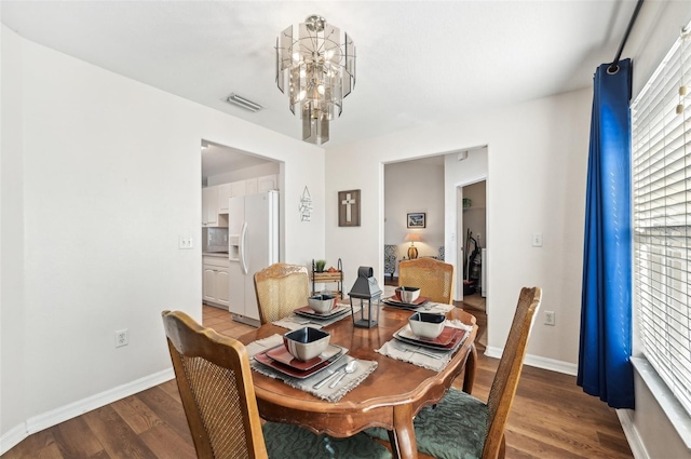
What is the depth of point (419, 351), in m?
1.145
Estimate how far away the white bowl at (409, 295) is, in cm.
183.3
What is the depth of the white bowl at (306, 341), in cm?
102.9
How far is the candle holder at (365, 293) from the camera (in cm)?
143.3
